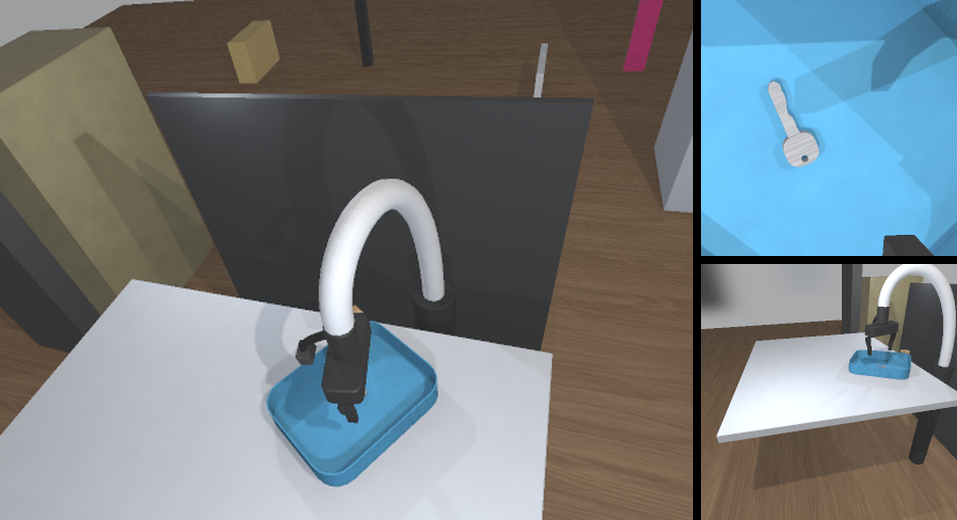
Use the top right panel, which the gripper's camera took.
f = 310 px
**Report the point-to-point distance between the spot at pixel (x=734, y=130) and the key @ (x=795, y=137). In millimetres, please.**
34

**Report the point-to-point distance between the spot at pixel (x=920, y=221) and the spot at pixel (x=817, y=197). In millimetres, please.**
68

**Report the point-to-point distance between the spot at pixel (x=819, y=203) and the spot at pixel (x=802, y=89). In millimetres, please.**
69

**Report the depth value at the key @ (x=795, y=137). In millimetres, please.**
173

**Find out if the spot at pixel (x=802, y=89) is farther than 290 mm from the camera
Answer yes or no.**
no

